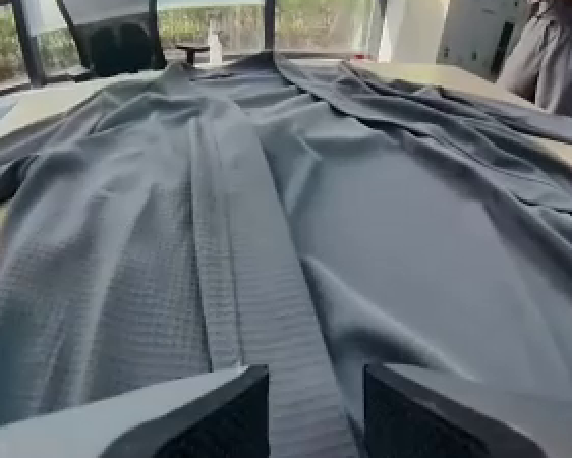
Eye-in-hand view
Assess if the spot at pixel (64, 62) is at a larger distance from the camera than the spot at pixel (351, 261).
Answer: yes
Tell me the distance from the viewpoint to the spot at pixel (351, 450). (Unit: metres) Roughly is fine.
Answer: roughly 0.10m
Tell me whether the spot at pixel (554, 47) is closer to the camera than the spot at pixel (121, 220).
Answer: no
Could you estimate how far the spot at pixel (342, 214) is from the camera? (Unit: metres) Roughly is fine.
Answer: roughly 0.21m
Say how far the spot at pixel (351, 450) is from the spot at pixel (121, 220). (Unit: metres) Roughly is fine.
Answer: roughly 0.17m
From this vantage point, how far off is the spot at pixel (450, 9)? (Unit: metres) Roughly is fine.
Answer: roughly 1.41m
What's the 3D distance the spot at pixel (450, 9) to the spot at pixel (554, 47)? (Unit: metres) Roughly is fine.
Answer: roughly 0.78m
